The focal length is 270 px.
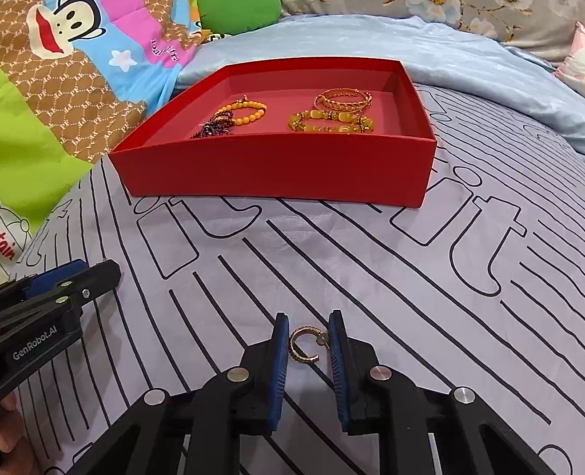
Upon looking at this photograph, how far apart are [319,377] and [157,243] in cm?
13.8

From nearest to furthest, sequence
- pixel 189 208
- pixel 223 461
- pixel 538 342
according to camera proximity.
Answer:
1. pixel 223 461
2. pixel 538 342
3. pixel 189 208

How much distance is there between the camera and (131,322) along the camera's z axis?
5.42 inches

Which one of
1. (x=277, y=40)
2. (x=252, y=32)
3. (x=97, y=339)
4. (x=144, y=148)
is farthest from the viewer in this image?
(x=252, y=32)

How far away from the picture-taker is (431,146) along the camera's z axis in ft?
0.419

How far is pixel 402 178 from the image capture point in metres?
0.149

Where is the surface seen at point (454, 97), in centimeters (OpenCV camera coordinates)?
(22.1, -20.1, 30.1)

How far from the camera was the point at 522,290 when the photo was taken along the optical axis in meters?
0.114

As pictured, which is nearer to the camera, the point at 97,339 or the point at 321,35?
the point at 97,339

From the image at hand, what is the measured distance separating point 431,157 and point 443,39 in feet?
2.705

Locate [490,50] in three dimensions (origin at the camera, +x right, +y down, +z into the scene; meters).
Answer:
(0.609, -0.615, 0.548)

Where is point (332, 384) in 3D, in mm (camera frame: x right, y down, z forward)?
(16, 63, 106)

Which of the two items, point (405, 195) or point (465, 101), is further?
point (465, 101)

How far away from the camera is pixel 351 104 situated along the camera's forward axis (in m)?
0.269

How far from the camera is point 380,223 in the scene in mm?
161

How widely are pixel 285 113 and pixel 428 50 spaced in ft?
1.268

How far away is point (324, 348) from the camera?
4.63 inches

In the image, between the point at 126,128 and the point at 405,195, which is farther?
the point at 126,128

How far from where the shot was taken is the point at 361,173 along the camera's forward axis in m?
0.154

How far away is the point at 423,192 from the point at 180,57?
604mm

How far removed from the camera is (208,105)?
0.316m

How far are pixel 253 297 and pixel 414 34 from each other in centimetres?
89.1

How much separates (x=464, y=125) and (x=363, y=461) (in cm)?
31.2
